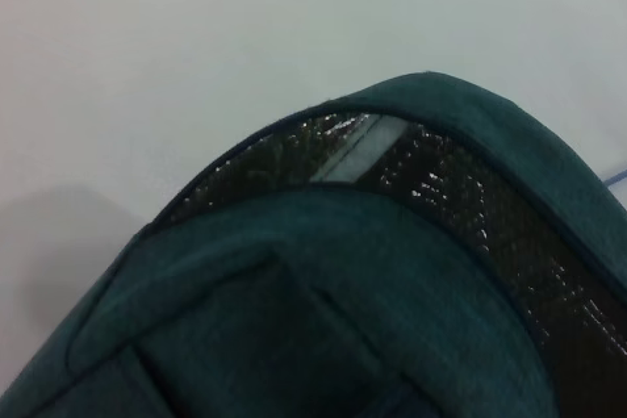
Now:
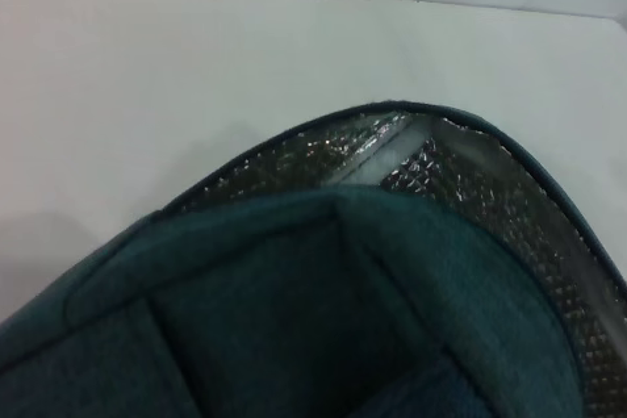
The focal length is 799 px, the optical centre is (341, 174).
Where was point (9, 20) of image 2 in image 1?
out of view
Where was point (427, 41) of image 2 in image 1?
[510, 12]
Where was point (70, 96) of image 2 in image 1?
[163, 66]
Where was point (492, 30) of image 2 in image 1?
[576, 1]
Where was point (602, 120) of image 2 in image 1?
out of view
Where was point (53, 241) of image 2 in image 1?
[150, 205]
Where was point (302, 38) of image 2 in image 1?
[385, 10]
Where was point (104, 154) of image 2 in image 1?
[196, 123]
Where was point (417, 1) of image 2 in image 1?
out of view
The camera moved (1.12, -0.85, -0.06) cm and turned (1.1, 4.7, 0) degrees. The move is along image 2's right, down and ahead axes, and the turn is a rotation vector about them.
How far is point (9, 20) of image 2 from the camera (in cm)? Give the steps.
Match in image 1: out of view, so can't triangulate
Estimated depth ~ 42.2 cm
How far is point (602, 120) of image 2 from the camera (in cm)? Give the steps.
Match in image 1: out of view, so can't triangulate
Estimated depth ~ 78.6 cm
